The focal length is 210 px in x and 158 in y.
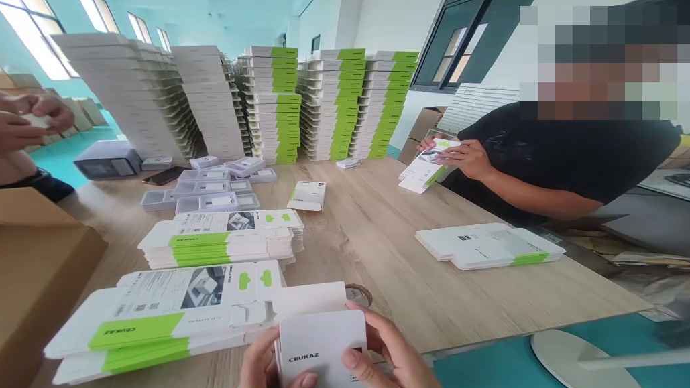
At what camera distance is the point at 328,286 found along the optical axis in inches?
9.78

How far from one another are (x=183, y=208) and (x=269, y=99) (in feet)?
1.726

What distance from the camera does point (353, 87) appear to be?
0.767m

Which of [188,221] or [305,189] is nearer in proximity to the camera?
[188,221]

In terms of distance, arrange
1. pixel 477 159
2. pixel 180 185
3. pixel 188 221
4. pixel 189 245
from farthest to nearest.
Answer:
pixel 477 159 > pixel 180 185 > pixel 188 221 > pixel 189 245

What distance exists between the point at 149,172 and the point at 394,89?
0.957 meters

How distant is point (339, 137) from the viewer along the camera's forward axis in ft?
2.894

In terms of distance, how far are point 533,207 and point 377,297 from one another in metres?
0.591

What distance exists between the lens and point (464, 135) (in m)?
1.006

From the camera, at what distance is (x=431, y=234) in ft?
1.729

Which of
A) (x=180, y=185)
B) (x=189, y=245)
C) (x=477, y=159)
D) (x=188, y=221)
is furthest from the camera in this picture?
(x=477, y=159)

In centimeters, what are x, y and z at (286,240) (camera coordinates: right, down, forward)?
(-9.8, 10.3, 32.8)

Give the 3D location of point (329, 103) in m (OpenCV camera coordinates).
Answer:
(-0.064, -0.424, 0.777)

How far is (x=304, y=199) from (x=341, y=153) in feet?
1.562

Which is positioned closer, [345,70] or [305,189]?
[305,189]

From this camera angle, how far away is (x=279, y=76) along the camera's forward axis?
2.287 ft

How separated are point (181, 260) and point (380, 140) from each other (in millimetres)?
916

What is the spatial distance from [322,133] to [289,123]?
0.491 ft

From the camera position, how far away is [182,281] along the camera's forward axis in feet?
0.815

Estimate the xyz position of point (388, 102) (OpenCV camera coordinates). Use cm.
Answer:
(14.6, -44.4, 85.5)

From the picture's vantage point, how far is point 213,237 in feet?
0.953

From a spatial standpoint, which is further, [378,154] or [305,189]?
[378,154]

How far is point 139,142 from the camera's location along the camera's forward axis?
612 millimetres
